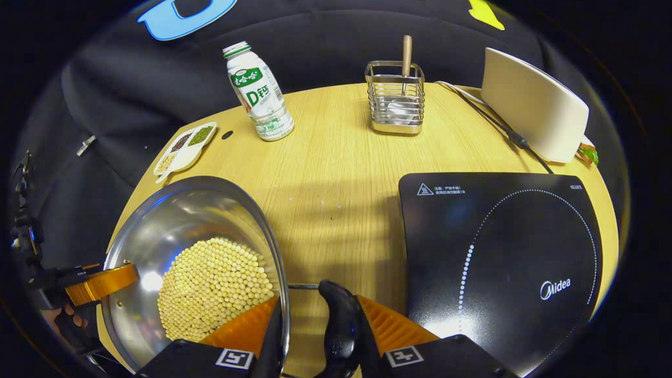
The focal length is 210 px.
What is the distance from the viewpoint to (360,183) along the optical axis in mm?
246

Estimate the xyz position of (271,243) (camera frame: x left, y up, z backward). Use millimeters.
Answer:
(40, -38, -121)

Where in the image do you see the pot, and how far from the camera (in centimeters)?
(185, 223), 18.5 centimeters

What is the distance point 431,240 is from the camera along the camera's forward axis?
137 millimetres

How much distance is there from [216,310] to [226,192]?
127 mm

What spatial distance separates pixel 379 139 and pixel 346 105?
0.146 m

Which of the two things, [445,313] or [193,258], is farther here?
[193,258]

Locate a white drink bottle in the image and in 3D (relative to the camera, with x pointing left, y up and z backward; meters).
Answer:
[259, 94], at (0.106, 0.160, -0.261)

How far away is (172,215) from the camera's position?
0.586ft

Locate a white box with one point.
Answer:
(534, 107)

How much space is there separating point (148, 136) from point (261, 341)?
2.664 ft

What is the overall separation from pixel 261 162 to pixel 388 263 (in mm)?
244

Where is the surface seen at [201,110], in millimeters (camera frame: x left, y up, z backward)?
(427, 305, -539)

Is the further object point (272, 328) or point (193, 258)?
point (193, 258)

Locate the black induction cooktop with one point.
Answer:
(503,263)

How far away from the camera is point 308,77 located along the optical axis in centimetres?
53.4

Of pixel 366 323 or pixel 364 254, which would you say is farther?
pixel 364 254

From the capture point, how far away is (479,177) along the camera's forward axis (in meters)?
0.163

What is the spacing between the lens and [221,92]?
0.518m

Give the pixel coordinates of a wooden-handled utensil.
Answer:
(406,54)

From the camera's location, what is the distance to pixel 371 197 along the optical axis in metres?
0.230

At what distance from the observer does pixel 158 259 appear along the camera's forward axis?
0.562 ft
